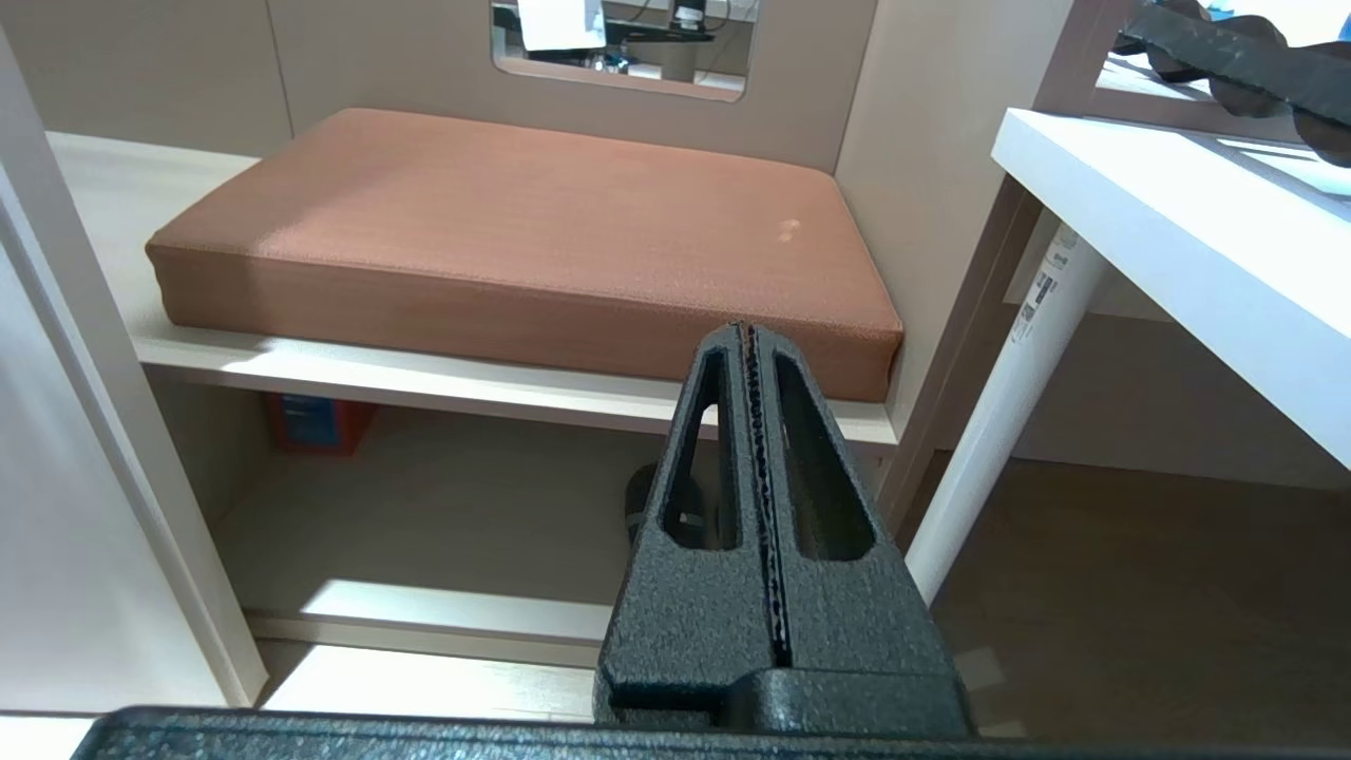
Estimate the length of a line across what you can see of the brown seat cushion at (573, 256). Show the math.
Actual size ~ 65.5 cm
Edges: (193, 204), (891, 300)
Size in the image = sqrt((891 - 193)**2 + (300 - 204)**2) = 705 px
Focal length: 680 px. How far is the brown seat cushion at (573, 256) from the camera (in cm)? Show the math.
Distance = focal length * actual size / size in the image = 680 * 65.5 / 705 = 63.2 cm
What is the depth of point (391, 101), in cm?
90.2
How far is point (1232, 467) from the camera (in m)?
1.326
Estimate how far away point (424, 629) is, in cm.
80.1
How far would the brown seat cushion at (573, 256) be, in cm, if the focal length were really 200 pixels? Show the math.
Distance = focal length * actual size / size in the image = 200 * 65.5 / 705 = 18.6 cm
